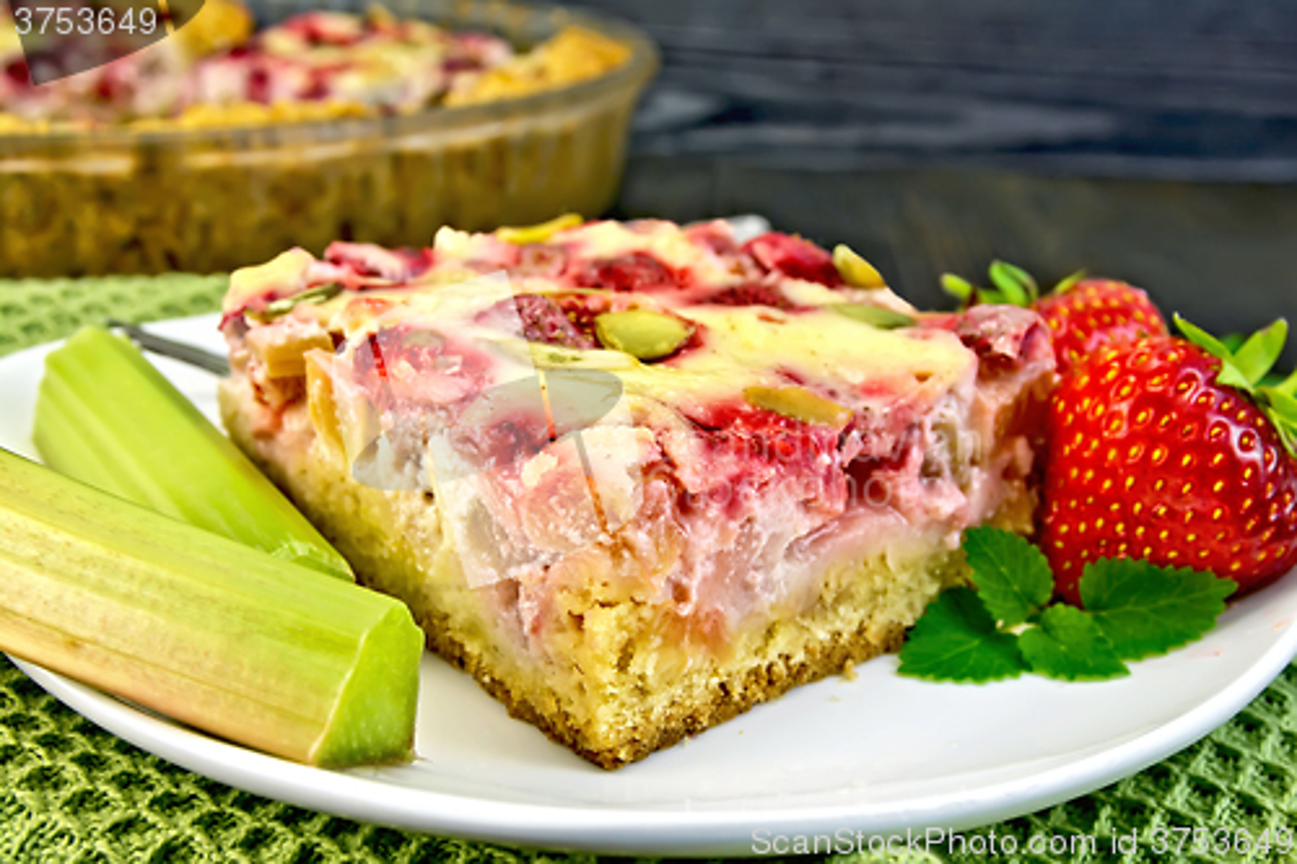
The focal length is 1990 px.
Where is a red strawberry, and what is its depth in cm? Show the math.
Pixel: (1072, 310)
Endpoints: (942, 281), (1166, 330)
Size in pixels = √((1166 - 942)² + (330 - 281)²) = 229 px
Physical size ≈ 3.2 cm
Distance = focal length · physical size / size in pixels = 1990 · 3.2 / 229 = 27.8 cm
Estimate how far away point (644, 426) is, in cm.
21.8
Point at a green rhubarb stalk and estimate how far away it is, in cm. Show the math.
Pixel: (162, 450)
Endpoints: (45, 369), (351, 579)
Size in pixels = √((351 - 45)² + (579 - 369)²) = 371 px
Physical size ≈ 4.8 cm
Distance = focal length · physical size / size in pixels = 1990 · 4.8 / 371 = 25.7 cm
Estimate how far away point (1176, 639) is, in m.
0.24
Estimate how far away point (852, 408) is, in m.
0.23
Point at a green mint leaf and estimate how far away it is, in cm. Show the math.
Pixel: (1150, 605)
Endpoints: (1082, 600), (1223, 608)
Size in pixels = √((1223 - 1082)² + (608 - 600)²) = 141 px
Physical size ≈ 1.7 cm
Distance = focal length · physical size / size in pixels = 1990 · 1.7 / 141 = 24.0 cm
